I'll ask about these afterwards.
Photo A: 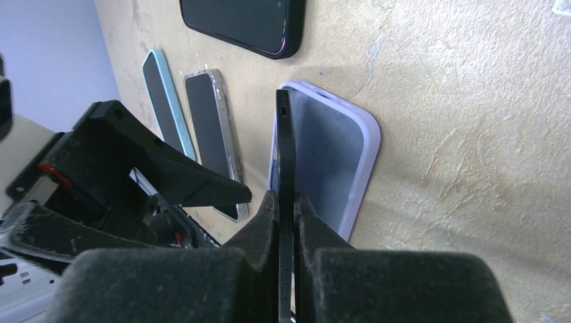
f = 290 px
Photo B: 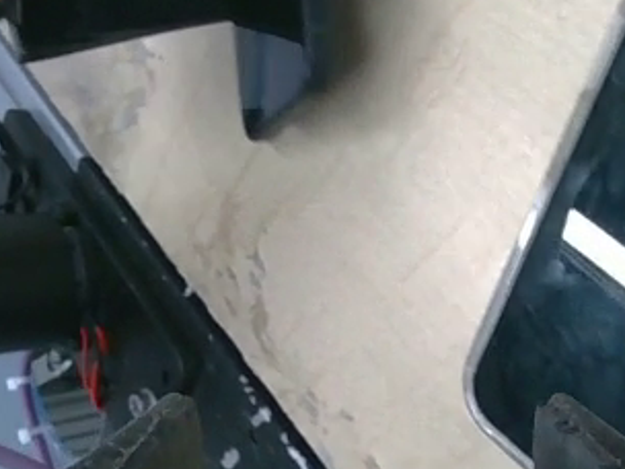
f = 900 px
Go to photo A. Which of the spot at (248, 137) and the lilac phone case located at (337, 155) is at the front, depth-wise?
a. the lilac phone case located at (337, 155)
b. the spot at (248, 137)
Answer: a. the lilac phone case located at (337, 155)
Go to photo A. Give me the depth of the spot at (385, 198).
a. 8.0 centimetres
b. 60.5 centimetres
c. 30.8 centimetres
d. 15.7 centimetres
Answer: d. 15.7 centimetres
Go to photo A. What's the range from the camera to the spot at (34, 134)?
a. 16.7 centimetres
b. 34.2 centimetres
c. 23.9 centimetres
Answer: a. 16.7 centimetres
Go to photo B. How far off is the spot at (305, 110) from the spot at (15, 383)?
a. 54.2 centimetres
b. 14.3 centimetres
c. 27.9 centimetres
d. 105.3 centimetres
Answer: c. 27.9 centimetres
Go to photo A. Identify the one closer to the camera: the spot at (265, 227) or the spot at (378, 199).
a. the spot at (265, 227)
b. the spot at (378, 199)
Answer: a. the spot at (265, 227)
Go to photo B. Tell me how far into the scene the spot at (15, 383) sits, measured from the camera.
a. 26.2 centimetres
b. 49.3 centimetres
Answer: b. 49.3 centimetres
